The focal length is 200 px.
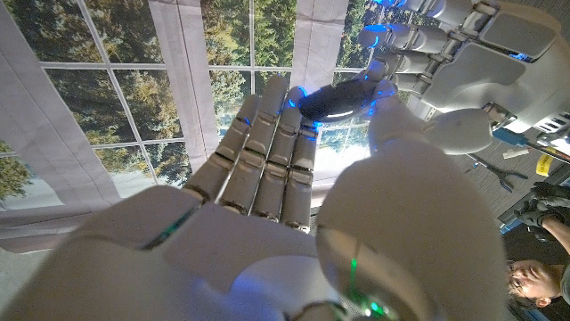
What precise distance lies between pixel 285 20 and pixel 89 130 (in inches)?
22.05

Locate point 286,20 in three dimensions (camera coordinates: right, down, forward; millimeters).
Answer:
(-6, -343, 501)

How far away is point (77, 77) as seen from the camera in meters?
0.436

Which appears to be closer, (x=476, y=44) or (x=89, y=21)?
(x=476, y=44)

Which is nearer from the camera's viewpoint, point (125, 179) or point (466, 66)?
point (466, 66)

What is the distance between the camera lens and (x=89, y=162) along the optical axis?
21.87 inches

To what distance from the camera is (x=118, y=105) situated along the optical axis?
494 millimetres

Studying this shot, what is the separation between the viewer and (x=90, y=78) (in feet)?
1.461

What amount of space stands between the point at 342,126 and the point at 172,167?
0.617m

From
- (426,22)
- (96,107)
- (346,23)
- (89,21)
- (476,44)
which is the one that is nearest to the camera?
(476,44)

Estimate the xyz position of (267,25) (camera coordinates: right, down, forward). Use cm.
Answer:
(-5.2, -32.7, 49.5)

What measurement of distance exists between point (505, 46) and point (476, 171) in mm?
2080

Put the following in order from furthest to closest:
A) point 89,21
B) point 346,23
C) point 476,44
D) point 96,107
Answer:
point 346,23 → point 96,107 → point 89,21 → point 476,44

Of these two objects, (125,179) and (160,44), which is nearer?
(160,44)

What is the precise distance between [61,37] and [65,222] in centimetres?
54.5

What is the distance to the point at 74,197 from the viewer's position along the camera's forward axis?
60.4cm

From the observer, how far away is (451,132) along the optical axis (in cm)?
19.5

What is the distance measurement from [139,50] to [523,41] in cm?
61.0

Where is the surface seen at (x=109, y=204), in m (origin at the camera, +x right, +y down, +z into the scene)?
(-0.589, 0.111, 0.654)

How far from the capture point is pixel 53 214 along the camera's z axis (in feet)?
2.023

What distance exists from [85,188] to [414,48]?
85.1 centimetres

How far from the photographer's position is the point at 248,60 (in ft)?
1.728

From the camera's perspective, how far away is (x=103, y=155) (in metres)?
0.555
